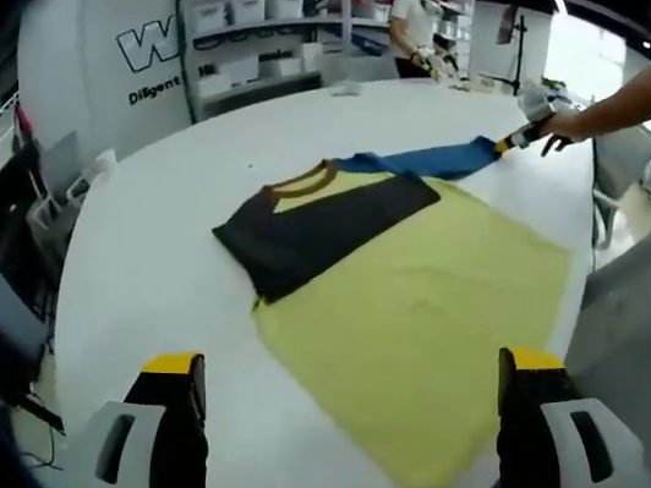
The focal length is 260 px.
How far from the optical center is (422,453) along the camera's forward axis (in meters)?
0.14

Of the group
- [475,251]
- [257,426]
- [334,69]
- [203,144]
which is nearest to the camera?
[257,426]

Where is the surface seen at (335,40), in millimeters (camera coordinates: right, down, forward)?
(41, -2434, 2434)

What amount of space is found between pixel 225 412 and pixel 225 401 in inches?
0.42

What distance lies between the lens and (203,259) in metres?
0.32

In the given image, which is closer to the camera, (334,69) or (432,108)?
(432,108)

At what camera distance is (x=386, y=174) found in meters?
0.42

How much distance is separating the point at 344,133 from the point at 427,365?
54.5 cm

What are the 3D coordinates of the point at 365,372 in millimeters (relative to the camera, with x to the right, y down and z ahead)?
(31, 110, 200)

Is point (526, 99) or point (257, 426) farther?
point (526, 99)

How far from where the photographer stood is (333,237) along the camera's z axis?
1.047ft

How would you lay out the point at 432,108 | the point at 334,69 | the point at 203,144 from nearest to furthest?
the point at 203,144, the point at 432,108, the point at 334,69

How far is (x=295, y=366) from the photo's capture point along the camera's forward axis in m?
0.21

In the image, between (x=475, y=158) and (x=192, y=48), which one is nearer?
(x=475, y=158)

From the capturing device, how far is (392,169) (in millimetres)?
429

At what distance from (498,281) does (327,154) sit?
1.294 feet

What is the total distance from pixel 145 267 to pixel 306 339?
0.27m

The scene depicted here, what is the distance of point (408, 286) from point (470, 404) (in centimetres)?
13.8

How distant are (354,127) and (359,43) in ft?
10.20

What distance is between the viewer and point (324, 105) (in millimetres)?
820

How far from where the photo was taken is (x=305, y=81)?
8.296 feet

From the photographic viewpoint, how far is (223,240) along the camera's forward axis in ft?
1.07

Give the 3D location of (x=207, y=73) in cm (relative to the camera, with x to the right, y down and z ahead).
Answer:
(-121.1, -161.4, 194.5)
